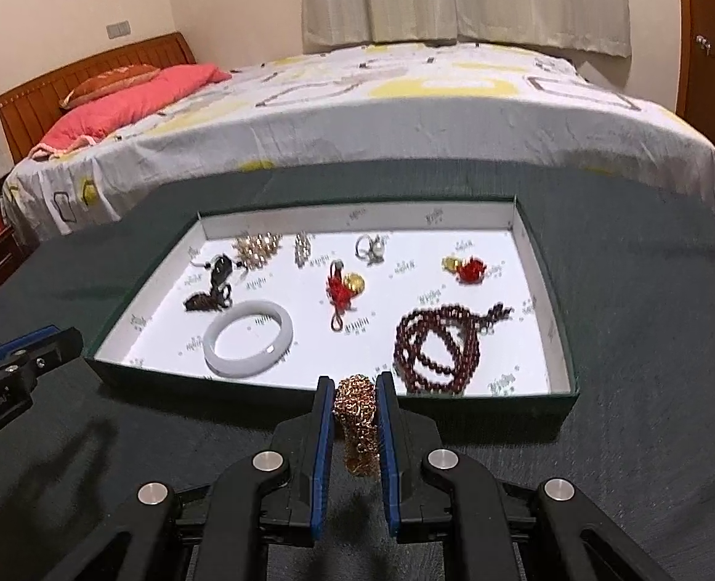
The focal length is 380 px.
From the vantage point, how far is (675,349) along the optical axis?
0.657 feet

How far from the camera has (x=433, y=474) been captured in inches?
2.81

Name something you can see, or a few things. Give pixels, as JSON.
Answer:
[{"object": "dark red bead strand", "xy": [437, 350]}, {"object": "white jade bangle", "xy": [247, 337]}, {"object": "bunched gold chain", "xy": [357, 418]}]

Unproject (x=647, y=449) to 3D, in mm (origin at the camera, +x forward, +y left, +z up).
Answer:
(156, -168, -91)

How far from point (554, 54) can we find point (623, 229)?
5.511ft

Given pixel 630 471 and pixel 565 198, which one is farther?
pixel 565 198

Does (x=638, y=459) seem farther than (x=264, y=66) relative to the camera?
No

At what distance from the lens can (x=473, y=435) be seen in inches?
7.54

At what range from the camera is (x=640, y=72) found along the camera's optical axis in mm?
1308

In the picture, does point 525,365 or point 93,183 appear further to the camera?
point 93,183

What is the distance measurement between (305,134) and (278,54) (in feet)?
5.47

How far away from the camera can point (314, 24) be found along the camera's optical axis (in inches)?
63.58

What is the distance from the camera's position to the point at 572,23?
123.4 cm

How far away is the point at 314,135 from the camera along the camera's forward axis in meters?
0.59

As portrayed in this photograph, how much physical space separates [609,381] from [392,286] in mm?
176

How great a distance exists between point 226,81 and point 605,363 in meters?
1.73

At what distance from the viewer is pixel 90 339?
0.30 metres

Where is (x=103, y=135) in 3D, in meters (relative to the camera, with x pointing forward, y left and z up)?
(0.969, 0.842, 0.517)
